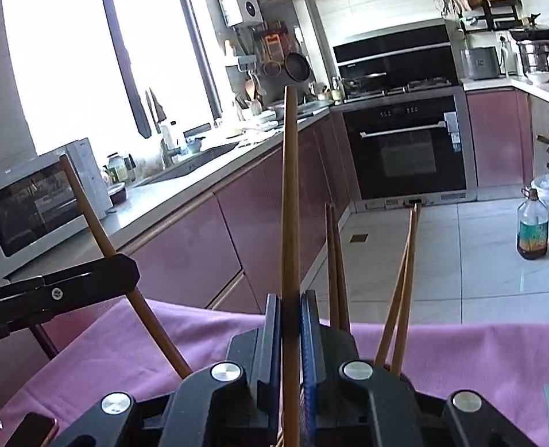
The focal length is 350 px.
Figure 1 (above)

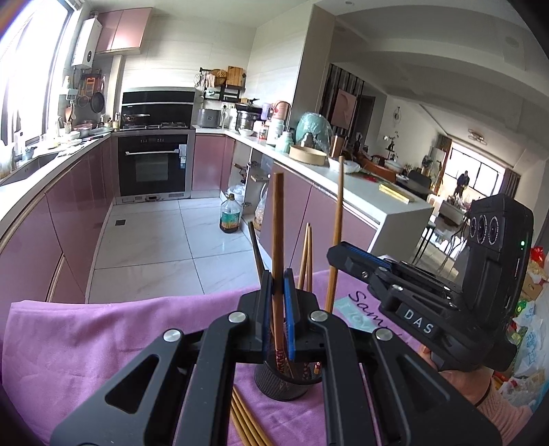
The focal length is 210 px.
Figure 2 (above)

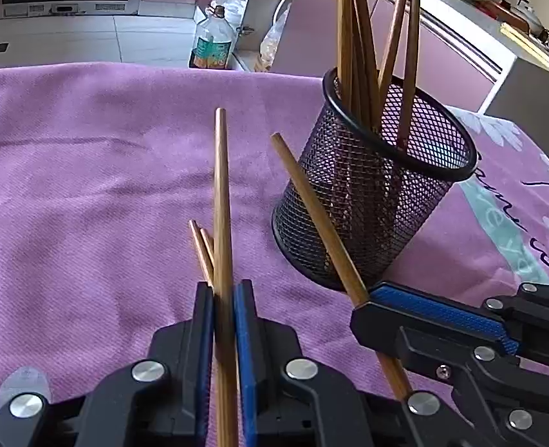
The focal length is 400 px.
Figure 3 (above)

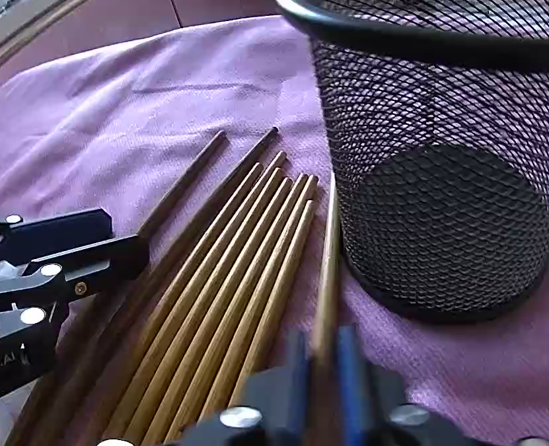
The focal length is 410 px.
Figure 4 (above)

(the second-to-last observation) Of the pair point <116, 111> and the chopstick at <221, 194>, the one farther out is point <116, 111>.
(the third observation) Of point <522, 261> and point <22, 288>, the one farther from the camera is point <522, 261>.
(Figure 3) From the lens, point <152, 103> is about 27 centimetres away.
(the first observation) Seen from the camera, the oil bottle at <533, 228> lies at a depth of 134 centimetres.
